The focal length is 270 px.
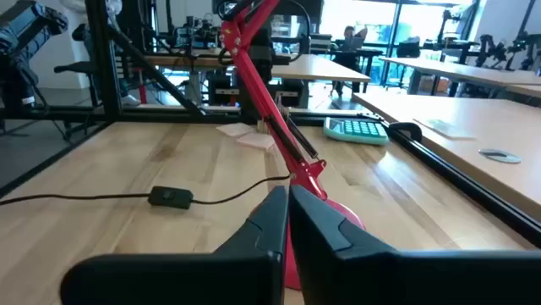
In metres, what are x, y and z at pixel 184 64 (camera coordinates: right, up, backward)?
(-0.628, 0.659, -2.051)

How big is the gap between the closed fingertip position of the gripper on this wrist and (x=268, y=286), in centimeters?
7.2

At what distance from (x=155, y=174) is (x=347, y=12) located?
4507 mm

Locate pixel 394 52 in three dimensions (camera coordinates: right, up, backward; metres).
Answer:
(2.044, 1.638, -4.440)

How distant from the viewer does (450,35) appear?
423.6 centimetres

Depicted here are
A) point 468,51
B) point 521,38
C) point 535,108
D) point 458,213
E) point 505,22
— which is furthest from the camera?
point 468,51

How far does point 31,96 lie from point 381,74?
14.478ft

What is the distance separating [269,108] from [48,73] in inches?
175.95

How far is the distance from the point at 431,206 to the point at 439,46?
4.780 metres

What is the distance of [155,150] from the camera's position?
1.833ft

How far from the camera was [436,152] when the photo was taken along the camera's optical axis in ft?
2.204

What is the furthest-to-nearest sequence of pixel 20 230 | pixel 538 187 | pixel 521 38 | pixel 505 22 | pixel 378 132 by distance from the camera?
pixel 505 22
pixel 521 38
pixel 378 132
pixel 538 187
pixel 20 230

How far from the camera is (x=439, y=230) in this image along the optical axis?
1.212 ft

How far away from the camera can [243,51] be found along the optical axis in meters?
0.305

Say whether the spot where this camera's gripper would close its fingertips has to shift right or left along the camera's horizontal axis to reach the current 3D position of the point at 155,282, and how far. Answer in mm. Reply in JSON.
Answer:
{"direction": "left", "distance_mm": 26}

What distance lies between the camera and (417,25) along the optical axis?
14.111 feet

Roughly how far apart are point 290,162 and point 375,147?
0.416 m

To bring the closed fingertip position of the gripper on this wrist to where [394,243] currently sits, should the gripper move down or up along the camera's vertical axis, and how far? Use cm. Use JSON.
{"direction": "down", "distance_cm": 9.5}

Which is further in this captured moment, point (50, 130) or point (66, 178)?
point (50, 130)

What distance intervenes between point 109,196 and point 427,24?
5.220m

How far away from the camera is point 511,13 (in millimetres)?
3538

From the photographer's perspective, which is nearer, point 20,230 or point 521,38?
point 20,230

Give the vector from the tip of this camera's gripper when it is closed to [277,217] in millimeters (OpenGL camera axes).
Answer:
(-8, 1, 32)

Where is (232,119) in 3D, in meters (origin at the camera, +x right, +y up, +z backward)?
(-0.097, 0.090, -0.748)

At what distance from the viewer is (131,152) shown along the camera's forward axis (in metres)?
0.544

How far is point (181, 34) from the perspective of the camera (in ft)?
7.918

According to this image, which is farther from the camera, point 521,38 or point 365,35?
point 365,35
